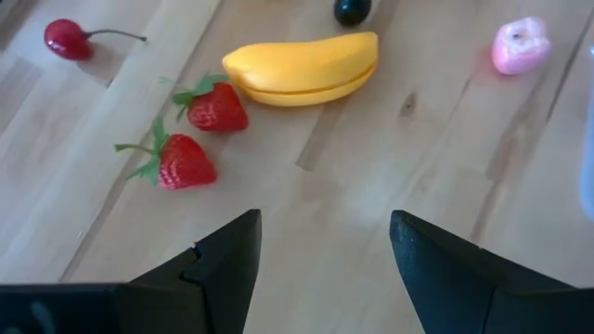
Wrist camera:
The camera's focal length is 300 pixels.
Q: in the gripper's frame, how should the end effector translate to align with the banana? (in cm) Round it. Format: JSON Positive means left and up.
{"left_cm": 1, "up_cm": 5}
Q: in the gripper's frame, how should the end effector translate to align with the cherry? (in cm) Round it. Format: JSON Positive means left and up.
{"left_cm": 15, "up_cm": 7}
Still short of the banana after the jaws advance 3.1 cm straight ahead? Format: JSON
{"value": true}
